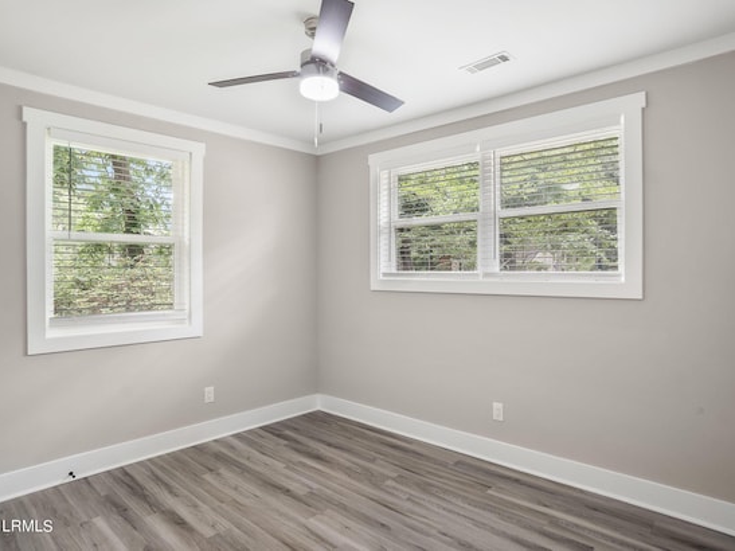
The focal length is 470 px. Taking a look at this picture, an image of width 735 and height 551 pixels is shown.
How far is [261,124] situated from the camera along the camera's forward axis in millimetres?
3883

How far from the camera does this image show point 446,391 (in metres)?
3.60

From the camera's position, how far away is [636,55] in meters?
2.60

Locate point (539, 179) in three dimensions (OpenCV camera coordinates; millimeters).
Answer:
(1168, -652, 3138)

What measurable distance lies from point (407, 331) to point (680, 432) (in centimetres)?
198

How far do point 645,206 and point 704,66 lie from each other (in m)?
0.78

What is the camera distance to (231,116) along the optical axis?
12.1 ft

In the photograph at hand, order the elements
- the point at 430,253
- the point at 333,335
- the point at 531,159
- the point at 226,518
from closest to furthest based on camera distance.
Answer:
the point at 226,518 < the point at 531,159 < the point at 430,253 < the point at 333,335

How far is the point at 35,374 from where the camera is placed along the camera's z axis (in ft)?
9.83

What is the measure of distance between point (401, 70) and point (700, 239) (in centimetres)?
194

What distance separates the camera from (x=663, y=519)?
97.9 inches

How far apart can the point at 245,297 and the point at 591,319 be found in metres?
2.74

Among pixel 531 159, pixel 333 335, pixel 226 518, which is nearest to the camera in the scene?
pixel 226 518

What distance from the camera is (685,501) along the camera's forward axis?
249 centimetres

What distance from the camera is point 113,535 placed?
8.02ft

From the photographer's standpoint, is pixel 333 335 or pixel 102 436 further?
pixel 333 335

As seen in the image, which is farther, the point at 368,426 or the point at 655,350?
the point at 368,426

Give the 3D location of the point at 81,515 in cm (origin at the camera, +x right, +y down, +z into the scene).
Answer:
(-159, 134, 265)

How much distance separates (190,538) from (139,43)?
2.60m

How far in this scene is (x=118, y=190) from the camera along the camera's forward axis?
134 inches

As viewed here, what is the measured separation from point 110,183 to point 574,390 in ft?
11.3

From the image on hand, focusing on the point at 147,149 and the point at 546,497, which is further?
the point at 147,149

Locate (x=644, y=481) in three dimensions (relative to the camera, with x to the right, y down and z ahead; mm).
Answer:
(1589, 1183, 2637)
